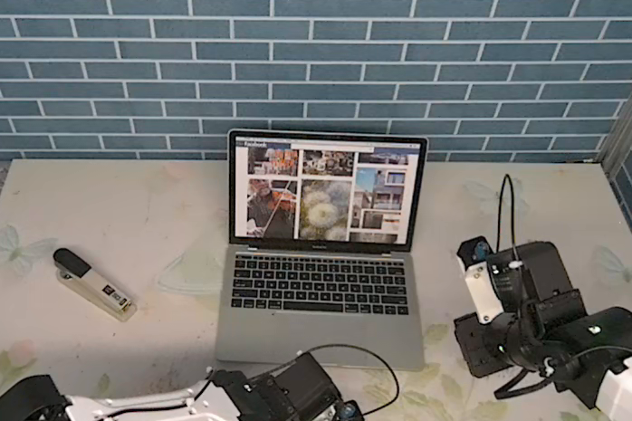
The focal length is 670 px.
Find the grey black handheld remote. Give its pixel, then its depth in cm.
(72, 270), 102.3 cm
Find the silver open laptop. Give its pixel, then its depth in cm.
(353, 198), 104.7 cm
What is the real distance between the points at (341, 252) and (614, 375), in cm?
58.2
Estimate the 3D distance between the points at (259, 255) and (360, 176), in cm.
21.2
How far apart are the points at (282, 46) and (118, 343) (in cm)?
53.1
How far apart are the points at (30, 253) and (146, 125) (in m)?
0.301
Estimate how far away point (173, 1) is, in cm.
100.8
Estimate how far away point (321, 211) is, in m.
1.062
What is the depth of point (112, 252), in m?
1.098
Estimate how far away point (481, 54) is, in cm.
108.9
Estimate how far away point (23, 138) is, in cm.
122.5
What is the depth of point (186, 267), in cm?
109.4
